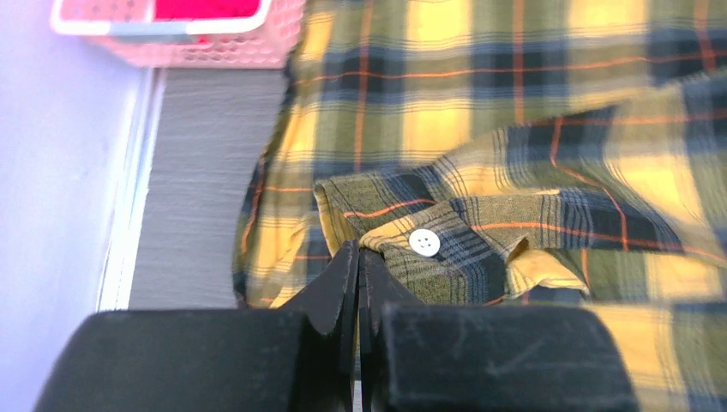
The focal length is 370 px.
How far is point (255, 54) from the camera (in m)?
0.33
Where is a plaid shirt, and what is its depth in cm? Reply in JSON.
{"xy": [513, 129], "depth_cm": 28.1}
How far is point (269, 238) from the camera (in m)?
0.32
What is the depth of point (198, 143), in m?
0.37
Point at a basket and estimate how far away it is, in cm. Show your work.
Pixel: (225, 43)
Endpoints: (67, 34), (297, 34)
Span in pixels = 297 − 67 = 230 px
Physical span ≈ 20.1 cm
Depth = focal length × physical span / span in pixels = 370 × 20.1 / 230 = 32.3 cm
